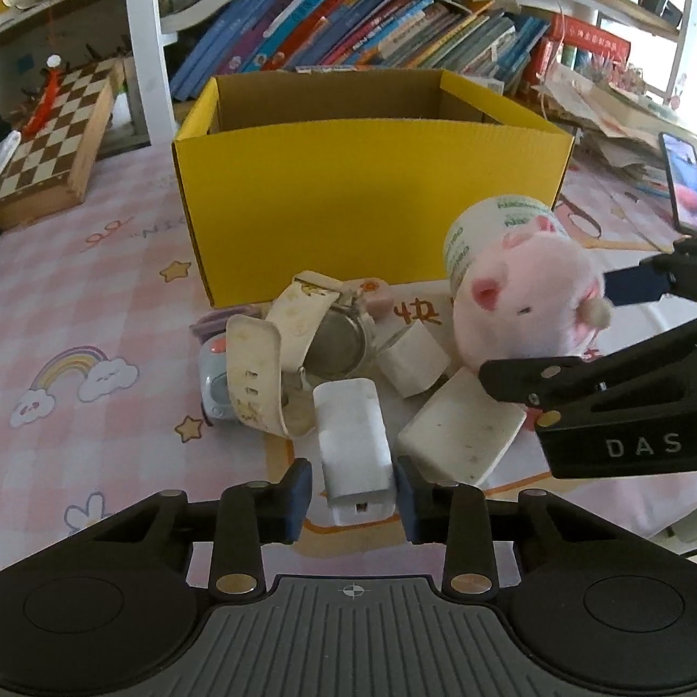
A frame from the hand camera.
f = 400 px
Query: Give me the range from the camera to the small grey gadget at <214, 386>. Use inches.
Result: 6.6 inches.
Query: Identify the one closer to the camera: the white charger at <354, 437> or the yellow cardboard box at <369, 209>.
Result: The white charger.
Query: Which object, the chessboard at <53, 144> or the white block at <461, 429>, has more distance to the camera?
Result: The chessboard.
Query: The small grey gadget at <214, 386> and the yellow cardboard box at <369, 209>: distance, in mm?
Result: 130 millimeters.
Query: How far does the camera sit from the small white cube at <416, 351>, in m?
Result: 0.194 meters.
